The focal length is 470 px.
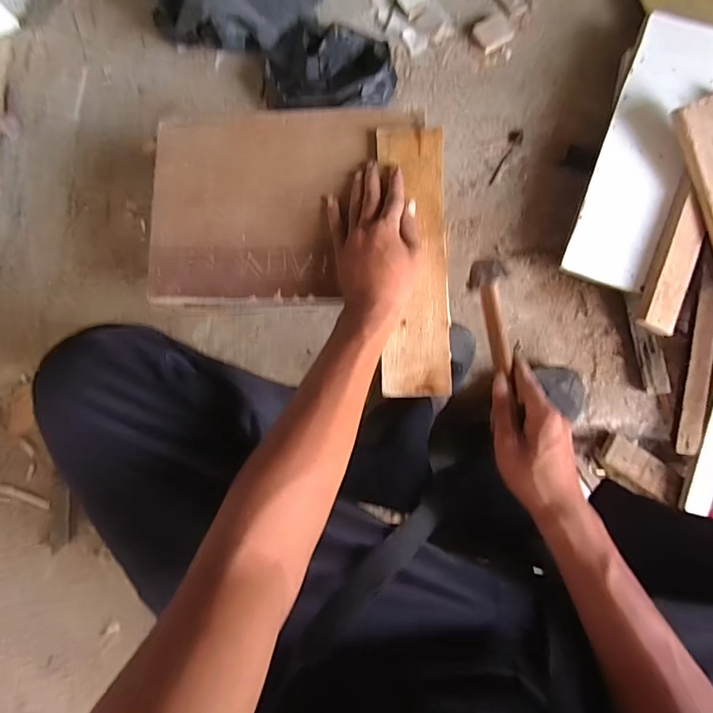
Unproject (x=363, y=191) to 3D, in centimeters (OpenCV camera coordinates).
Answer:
(0.7, -18.2, 49.0)

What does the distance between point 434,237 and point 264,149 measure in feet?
0.741

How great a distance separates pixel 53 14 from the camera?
0.778m

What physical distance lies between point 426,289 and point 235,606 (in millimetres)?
327

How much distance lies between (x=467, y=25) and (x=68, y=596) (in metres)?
1.124

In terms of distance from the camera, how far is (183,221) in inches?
20.73

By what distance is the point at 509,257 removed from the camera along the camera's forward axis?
0.698 metres

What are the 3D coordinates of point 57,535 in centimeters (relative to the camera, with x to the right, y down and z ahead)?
(-47.1, 27.5, 76.2)

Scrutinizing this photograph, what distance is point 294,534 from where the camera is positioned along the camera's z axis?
1.092 ft

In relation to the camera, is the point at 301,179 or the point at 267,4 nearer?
the point at 301,179

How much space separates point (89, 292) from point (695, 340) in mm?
928

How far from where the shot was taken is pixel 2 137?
30.41 inches

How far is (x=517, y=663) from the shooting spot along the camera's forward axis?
0.394 meters

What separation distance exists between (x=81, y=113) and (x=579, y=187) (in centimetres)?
83.9

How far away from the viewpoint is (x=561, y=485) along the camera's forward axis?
415 mm

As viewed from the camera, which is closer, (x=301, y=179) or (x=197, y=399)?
(x=197, y=399)

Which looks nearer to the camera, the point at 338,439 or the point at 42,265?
the point at 338,439

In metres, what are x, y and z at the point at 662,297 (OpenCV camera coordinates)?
(0.402, -0.083, 0.616)

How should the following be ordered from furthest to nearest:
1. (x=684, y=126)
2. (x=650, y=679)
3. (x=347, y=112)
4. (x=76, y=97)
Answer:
1. (x=76, y=97)
2. (x=684, y=126)
3. (x=347, y=112)
4. (x=650, y=679)

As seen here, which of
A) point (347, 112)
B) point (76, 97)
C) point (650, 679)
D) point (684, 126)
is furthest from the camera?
point (76, 97)

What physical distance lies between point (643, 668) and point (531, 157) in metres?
0.632

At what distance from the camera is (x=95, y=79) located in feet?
2.529

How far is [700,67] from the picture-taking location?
62.5 centimetres
